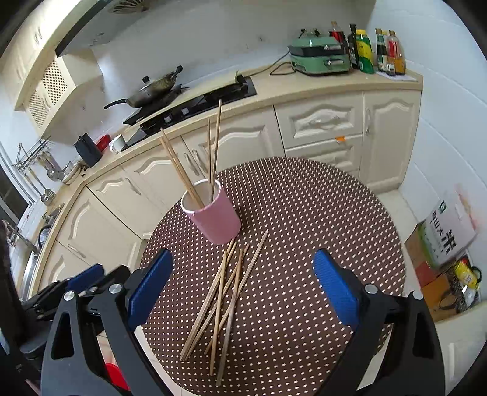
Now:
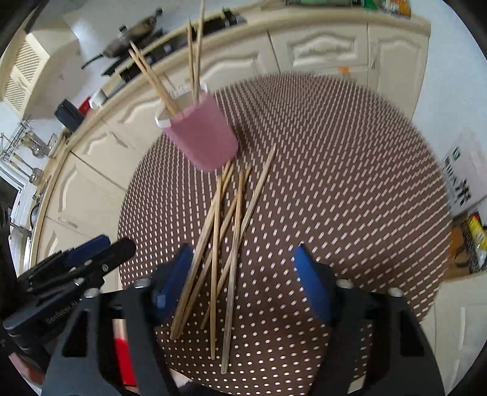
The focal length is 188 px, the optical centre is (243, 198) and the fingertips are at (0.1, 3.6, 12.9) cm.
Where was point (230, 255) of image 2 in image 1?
[229, 306]
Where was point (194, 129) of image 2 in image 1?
[210, 217]
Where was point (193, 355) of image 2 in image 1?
[195, 372]
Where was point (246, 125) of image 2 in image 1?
[248, 208]
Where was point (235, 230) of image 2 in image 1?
[234, 289]
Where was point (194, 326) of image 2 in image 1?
[198, 352]
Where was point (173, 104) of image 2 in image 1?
[193, 191]
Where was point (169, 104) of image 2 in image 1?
[190, 190]
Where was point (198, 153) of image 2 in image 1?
[211, 233]
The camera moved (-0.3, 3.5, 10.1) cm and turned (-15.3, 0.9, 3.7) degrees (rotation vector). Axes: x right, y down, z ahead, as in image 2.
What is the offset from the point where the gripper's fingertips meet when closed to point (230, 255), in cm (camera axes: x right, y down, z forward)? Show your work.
Same point in image 1: (229, 306)
Lens distortion: too large to triangulate
Estimated depth ≈ 20.8 cm
Right of the camera ≈ -1.5 cm
Down from the camera ≈ 6.5 cm
From the fingertips = (right, down, depth) − fingertips = (-1.5, 6.5, 20.8) − (0.1, 3.6, 12.9) = (-1.6, 2.9, 7.9) cm
Between the fingers? no
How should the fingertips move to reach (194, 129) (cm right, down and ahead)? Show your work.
Same point in image 1: (210, 217)
Lens distortion: too large to triangulate
Estimated depth ≈ 20.9 cm
Right of the camera ≈ -5.8 cm
Down from the camera ≈ -8.3 cm
From the fingertips = (right, down, depth) − fingertips = (-5.8, -8.3, 20.9) − (0.1, 3.6, 12.9) = (-5.9, -11.9, 8.0) cm
Between the fingers? no
